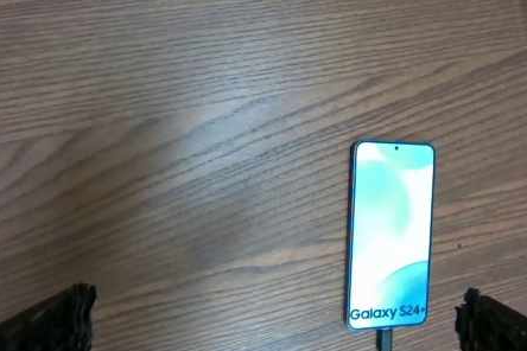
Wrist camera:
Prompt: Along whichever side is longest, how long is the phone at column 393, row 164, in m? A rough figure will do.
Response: 0.16 m.

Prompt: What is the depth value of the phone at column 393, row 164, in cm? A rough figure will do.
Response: 32 cm.

